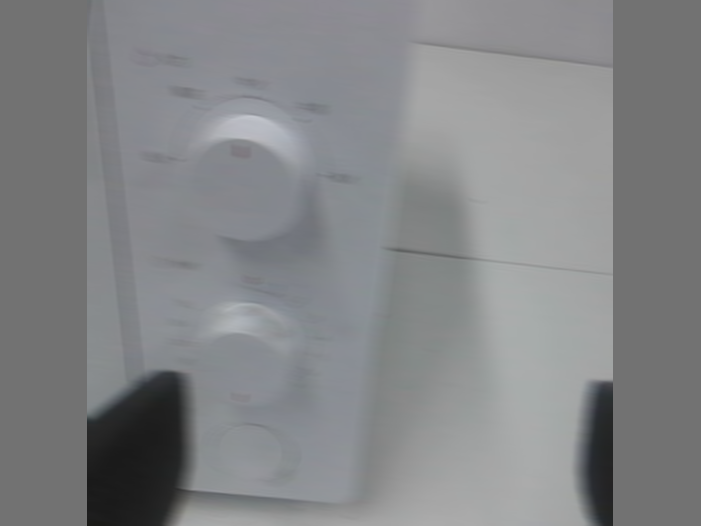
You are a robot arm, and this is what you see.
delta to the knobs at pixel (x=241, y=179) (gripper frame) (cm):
left by 4.4, then up by 1.8, then forward by 9.9
